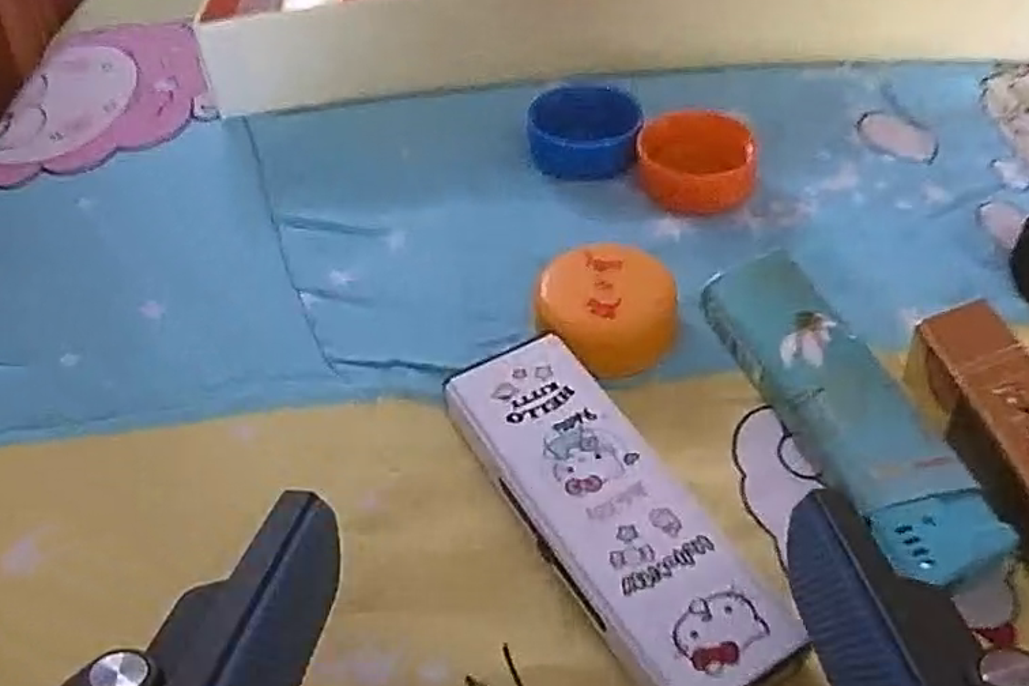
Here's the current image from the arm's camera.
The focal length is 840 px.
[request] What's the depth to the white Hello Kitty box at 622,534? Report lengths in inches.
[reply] 5.0 in
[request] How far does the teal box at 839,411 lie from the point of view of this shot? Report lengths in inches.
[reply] 5.7 in
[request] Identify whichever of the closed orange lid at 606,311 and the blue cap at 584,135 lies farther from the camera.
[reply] the blue cap
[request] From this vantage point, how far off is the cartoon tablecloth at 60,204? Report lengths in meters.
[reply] 0.210 m
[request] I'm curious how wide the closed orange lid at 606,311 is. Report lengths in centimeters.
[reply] 3.0 cm
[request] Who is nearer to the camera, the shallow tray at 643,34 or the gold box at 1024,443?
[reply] the gold box
